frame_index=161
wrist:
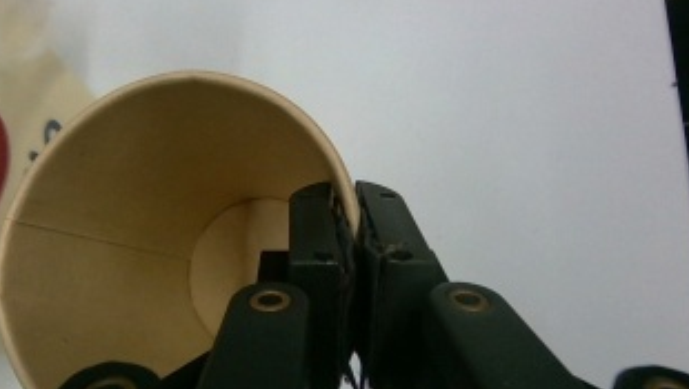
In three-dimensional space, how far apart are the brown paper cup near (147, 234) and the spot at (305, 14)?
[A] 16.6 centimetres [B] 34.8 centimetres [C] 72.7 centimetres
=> [A]
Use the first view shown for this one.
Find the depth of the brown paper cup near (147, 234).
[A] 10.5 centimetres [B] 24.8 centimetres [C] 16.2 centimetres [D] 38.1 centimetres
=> [C]
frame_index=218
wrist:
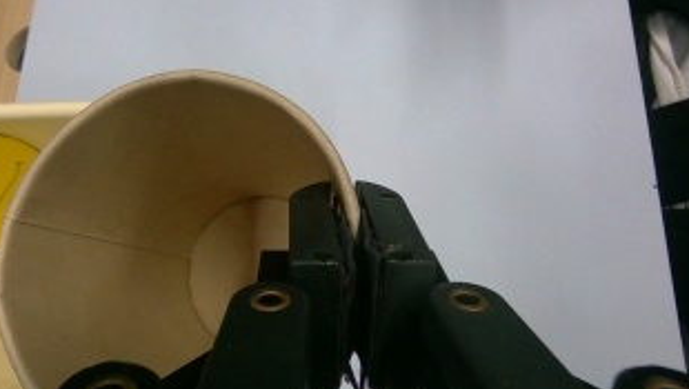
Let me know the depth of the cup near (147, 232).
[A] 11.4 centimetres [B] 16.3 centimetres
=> [B]
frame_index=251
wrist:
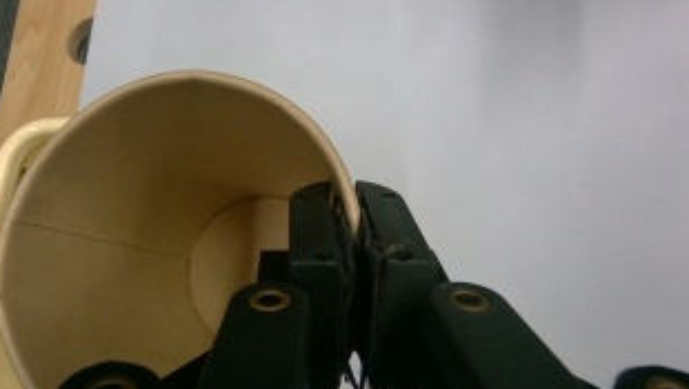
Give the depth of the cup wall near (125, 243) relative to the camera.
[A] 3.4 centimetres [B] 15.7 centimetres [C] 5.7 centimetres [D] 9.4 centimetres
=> [B]
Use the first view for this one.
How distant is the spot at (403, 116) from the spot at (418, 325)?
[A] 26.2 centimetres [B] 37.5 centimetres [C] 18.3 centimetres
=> [C]
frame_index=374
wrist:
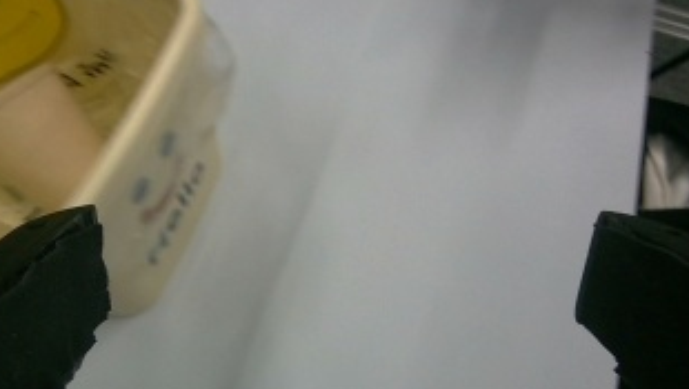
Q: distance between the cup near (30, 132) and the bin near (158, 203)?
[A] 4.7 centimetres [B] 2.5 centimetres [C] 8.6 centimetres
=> [C]
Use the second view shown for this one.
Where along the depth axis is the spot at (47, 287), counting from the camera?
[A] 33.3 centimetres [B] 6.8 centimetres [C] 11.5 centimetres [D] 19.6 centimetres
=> [C]
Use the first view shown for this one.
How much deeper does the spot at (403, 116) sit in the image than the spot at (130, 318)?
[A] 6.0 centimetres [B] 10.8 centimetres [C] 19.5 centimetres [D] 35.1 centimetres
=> [B]
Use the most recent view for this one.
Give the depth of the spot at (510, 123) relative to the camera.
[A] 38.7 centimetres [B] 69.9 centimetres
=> [A]
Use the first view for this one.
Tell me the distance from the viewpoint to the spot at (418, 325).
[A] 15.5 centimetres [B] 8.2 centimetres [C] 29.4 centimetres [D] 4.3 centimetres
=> [B]
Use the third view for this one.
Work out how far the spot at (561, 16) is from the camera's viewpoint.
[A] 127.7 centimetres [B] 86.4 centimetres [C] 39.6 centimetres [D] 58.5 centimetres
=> [C]
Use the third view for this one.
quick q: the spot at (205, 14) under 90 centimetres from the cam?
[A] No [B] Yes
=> [B]
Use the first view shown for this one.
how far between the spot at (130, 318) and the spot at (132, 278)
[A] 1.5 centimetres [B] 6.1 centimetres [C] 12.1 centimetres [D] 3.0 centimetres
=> [A]
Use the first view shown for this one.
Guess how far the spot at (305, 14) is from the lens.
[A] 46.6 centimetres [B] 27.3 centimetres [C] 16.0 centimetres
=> [B]
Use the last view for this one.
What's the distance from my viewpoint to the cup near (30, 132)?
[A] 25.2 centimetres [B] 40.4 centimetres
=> [A]
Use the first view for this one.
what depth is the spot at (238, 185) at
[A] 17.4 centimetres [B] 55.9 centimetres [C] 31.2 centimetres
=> [A]
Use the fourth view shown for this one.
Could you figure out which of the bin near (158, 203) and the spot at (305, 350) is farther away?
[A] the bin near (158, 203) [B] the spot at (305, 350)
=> [B]
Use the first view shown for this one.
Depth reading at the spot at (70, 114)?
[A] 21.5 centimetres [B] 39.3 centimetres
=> [A]
